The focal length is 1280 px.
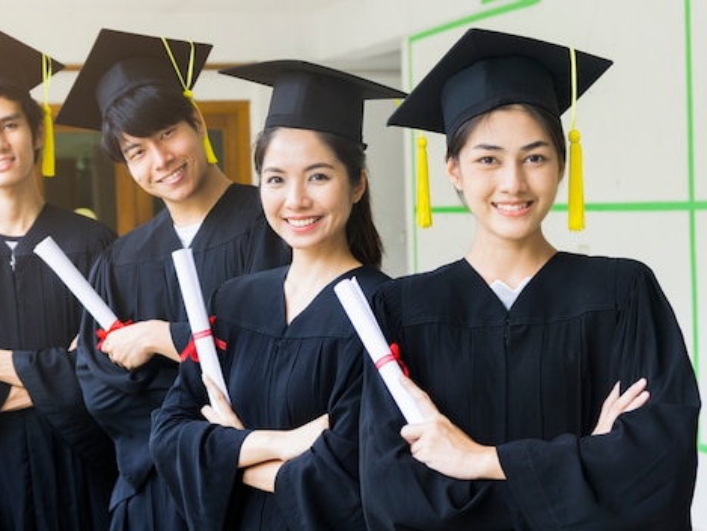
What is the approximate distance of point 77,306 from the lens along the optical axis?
10.8 ft

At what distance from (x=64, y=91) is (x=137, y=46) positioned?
5.92m

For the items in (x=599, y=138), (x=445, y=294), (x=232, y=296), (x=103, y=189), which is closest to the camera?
(x=445, y=294)

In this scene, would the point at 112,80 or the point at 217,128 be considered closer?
the point at 112,80

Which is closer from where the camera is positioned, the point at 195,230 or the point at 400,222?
the point at 195,230

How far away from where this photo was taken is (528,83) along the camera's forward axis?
2002 mm

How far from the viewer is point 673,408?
1.82 metres

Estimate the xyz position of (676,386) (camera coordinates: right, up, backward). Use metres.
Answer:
(0.46, -0.17, -1.84)

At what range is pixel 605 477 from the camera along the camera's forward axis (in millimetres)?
1804

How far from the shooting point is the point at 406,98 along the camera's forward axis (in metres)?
2.18

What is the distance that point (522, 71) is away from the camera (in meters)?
2.01

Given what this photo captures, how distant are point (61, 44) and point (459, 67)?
6.87 meters

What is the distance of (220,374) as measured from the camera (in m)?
2.36

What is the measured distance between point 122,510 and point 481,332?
4.36ft

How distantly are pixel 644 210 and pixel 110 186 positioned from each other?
15.6ft

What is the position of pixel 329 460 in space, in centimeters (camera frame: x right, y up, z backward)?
(-4, -32, -210)

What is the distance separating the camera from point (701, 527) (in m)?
5.25

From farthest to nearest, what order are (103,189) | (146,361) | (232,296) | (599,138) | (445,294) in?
(103,189), (599,138), (146,361), (232,296), (445,294)

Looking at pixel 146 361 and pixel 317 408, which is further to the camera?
pixel 146 361

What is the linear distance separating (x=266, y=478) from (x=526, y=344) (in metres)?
0.55

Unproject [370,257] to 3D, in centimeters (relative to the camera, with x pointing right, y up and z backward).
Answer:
(3, 2, -240)

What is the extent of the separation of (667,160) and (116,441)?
121 inches

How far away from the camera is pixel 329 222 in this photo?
229 cm
